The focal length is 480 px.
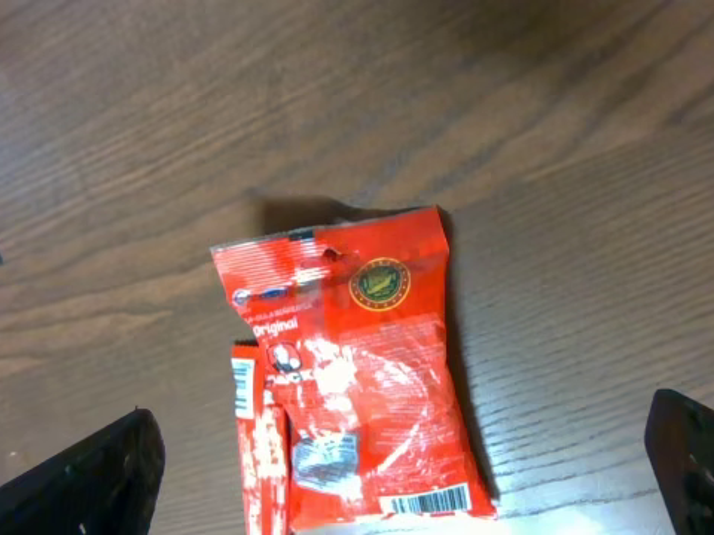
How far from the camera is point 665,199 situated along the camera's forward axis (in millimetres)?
212

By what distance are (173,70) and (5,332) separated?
21.2 cm

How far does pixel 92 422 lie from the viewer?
32.5 cm

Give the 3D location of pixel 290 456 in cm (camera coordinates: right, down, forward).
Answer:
(-3.6, 10.6, 27.2)

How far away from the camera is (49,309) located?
0.326 metres

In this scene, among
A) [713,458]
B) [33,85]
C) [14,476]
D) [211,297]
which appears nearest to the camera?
[713,458]

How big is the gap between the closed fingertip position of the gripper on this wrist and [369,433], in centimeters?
14.6

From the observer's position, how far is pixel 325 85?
256 mm

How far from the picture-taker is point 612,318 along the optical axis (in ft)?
0.733

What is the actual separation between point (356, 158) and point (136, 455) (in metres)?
0.192

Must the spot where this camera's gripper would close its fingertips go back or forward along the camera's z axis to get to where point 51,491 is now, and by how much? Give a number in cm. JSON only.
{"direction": "back", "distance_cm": 2.4}

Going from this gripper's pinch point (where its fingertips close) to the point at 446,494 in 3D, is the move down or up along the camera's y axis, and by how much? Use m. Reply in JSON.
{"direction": "down", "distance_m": 0.075}

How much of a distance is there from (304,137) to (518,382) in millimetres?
171

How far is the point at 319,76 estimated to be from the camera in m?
0.256

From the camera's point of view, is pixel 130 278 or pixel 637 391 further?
pixel 130 278

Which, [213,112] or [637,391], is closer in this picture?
[637,391]

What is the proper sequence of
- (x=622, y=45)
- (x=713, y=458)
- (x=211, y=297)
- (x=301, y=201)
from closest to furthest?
(x=713, y=458) → (x=622, y=45) → (x=301, y=201) → (x=211, y=297)

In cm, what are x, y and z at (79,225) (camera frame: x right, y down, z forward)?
(-17.2, -2.7, 31.2)

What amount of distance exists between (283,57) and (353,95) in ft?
0.148

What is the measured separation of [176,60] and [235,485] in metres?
0.252

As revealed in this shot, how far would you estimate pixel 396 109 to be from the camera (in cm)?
24.5

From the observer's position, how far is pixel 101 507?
0.082 meters

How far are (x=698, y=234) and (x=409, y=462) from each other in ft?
0.562

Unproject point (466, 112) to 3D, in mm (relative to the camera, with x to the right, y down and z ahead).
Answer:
(54, -77, 235)

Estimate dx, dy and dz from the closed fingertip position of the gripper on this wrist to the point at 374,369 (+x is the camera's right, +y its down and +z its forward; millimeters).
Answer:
(2, 13, 131)

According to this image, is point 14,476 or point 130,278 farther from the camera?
point 14,476

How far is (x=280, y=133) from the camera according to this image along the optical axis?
0.266 m
